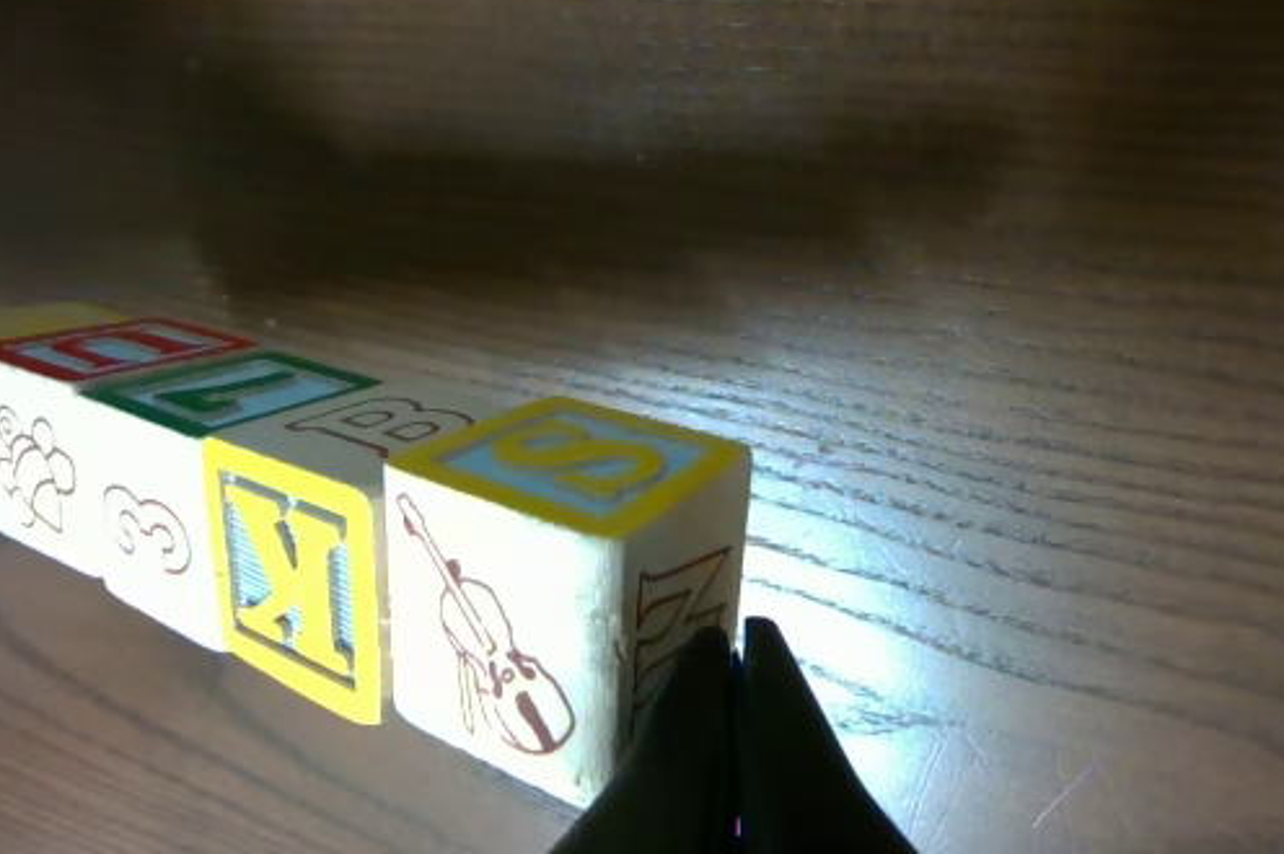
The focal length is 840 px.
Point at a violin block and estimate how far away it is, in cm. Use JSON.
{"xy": [568, 513], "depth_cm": 8.3}
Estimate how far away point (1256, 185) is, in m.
0.129
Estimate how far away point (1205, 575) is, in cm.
14.5
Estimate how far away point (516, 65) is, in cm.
15.9
